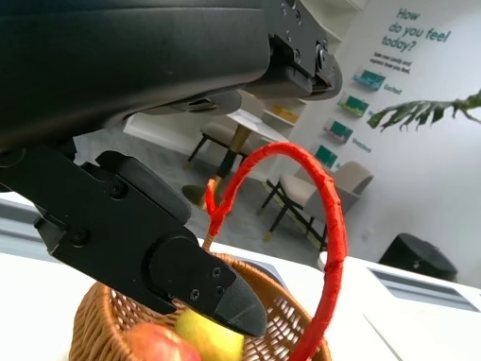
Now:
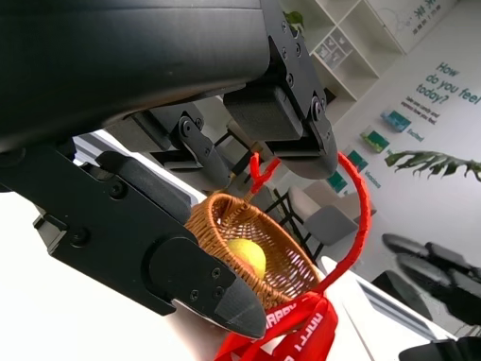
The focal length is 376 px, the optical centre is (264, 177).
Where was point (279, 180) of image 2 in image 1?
[269, 170]
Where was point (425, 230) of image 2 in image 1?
[428, 184]
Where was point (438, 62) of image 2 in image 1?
[397, 10]
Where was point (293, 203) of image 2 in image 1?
[287, 191]
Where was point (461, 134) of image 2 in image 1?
[438, 76]
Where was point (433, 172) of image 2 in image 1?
[420, 122]
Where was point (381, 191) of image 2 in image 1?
[372, 155]
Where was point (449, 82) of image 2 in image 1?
[412, 27]
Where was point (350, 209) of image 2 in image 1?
[346, 181]
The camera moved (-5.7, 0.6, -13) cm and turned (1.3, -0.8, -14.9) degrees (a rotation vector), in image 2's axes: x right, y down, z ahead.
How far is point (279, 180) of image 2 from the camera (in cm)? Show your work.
In image 1: (269, 170)
Lens distortion: small
Without the rotation = (269, 170) rotated by (-1.3, 0.8, 14.9) degrees = (275, 181)
Disparity in x = 275 - 279 = -4 px, too small to triangulate
Estimated depth ≈ 446.2 cm
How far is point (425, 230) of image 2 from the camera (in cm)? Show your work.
In image 1: (428, 184)
Lens distortion: small
Without the rotation = (428, 184) rotated by (-1.3, 0.8, 14.9) degrees = (426, 235)
Disparity in y = 235 - 230 = 5 px, too small to triangulate
Estimated depth ≈ 288.7 cm
